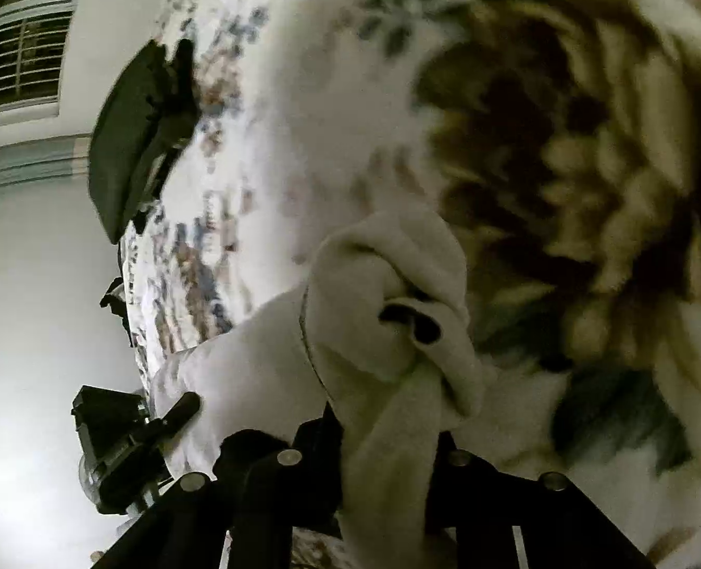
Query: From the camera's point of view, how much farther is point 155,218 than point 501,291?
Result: ~39.8 cm
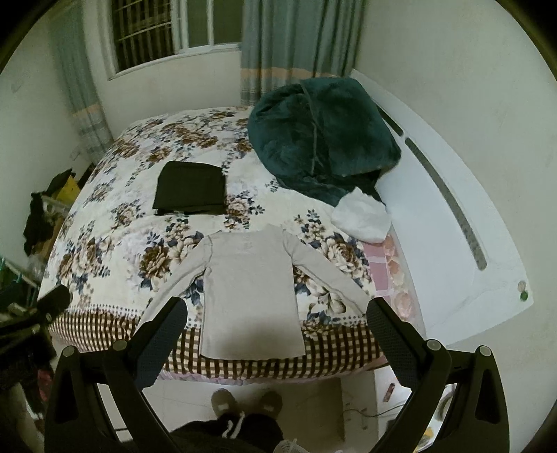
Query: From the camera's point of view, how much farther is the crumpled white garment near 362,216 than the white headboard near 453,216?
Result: ~26.9 cm
